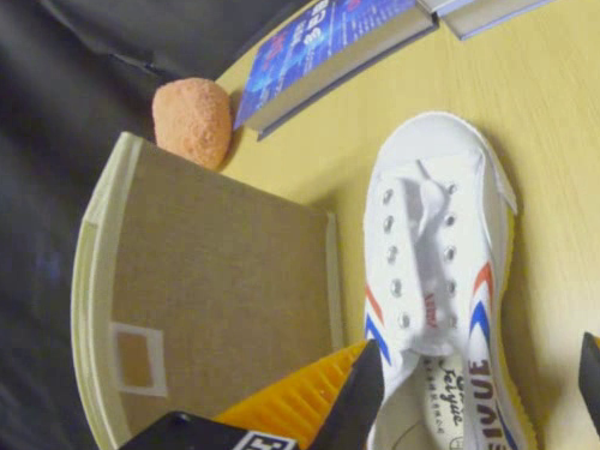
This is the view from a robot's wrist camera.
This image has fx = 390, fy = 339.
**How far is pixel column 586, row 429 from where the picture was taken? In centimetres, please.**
13.9 centimetres

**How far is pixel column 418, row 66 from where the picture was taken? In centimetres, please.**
30.1 centimetres

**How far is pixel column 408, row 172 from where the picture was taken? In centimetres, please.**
21.7 centimetres

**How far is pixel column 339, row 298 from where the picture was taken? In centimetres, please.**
29.5 centimetres

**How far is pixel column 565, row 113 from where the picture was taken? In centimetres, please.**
18.5 centimetres

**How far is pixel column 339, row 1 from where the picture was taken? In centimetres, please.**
39.3 centimetres

